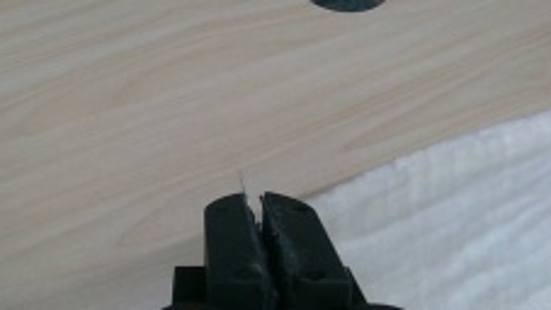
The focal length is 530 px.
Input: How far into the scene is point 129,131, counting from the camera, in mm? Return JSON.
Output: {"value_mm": 217}
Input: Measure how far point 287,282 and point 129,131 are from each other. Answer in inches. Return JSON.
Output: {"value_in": 6.1}
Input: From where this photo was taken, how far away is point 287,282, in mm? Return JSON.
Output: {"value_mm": 80}
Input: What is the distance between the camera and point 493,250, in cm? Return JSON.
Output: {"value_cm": 20.3}
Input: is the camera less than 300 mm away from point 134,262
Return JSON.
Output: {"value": true}
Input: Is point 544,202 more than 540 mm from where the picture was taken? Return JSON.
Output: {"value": false}
